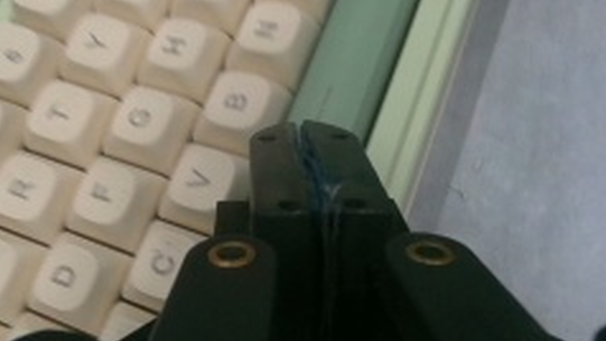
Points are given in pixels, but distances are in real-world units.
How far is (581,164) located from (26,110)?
0.430 ft

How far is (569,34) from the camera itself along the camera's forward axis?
5.83 inches

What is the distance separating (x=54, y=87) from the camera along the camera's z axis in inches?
4.89

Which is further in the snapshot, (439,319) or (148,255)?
(148,255)

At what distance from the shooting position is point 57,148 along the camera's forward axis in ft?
0.395

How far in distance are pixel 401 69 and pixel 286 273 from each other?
0.202 ft

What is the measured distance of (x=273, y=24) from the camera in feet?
0.412

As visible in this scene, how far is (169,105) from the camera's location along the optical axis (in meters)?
0.120

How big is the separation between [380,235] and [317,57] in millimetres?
53

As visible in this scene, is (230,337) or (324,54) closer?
(230,337)

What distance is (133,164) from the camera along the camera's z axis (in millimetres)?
119

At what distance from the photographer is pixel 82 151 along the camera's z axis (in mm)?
121

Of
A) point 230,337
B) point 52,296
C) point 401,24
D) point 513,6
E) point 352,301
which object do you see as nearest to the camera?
point 230,337

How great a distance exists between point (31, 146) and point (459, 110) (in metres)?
0.104

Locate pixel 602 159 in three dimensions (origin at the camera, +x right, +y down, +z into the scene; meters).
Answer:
(0.070, -0.003, 0.134)

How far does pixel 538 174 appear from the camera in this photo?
13.5 centimetres

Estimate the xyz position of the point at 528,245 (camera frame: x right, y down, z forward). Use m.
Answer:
(0.051, 0.017, 0.129)

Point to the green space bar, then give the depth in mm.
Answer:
(367, 26), 124 mm
